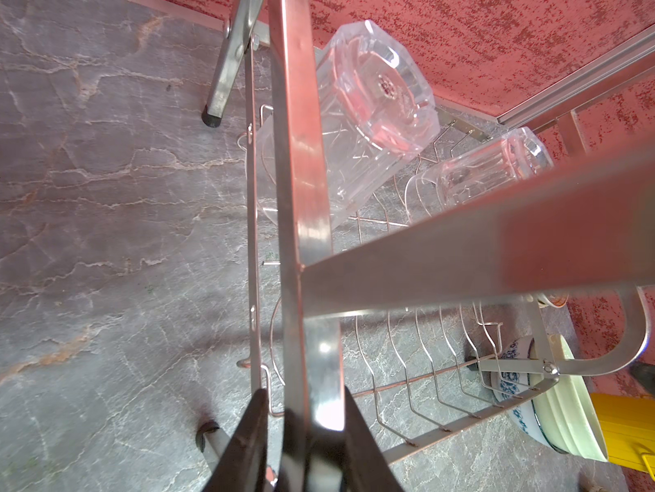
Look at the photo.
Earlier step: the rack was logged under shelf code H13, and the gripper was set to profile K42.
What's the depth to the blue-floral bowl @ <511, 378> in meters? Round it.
About 0.34 metres
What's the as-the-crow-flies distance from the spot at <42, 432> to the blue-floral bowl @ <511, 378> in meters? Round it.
About 0.41 metres
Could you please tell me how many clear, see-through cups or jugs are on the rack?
There are two clear vessels on the rack.
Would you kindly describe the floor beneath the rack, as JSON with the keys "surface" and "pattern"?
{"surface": "grey floor", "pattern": "marble-like veins"}
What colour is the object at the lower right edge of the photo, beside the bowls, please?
Bright yellow
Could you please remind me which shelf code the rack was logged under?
Shelf code H13
